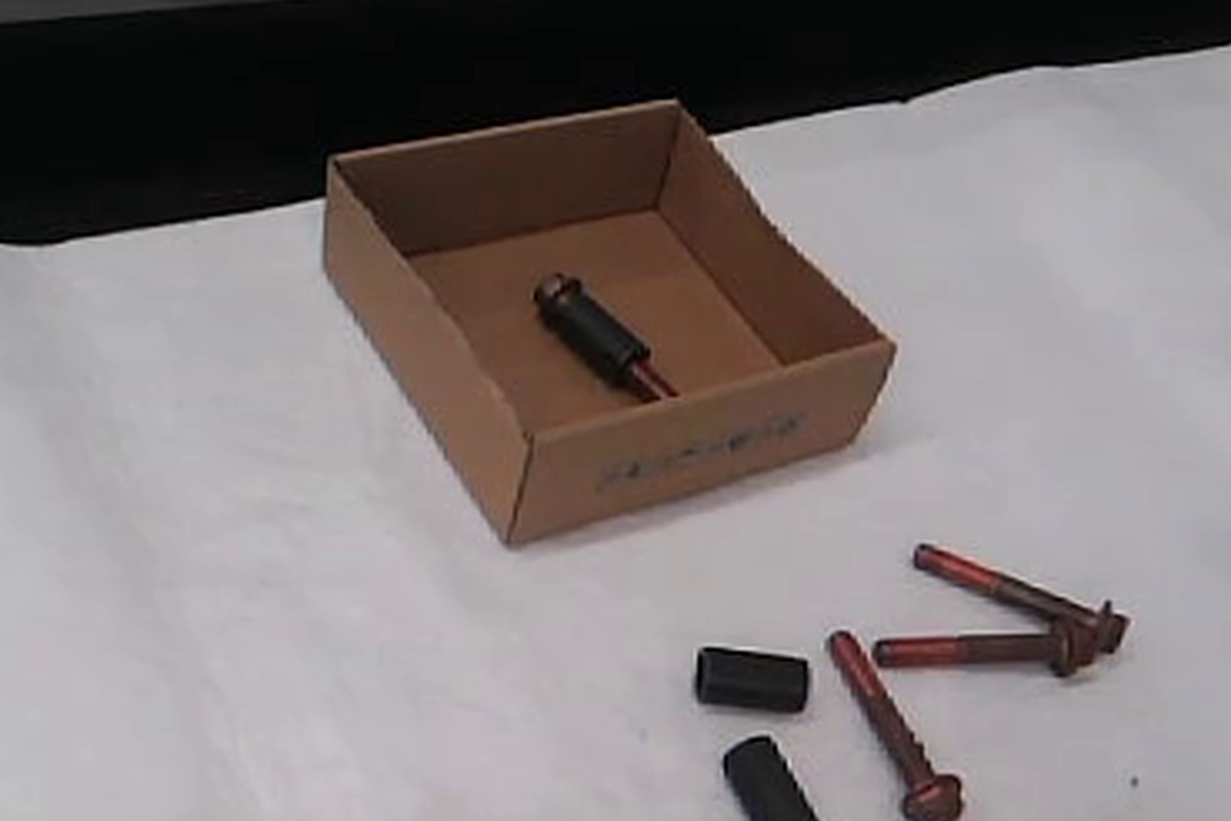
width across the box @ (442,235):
15.3 centimetres.
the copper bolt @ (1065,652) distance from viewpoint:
53.1 centimetres.
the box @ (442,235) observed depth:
60.6 centimetres.
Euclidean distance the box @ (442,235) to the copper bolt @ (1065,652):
26.6 centimetres.
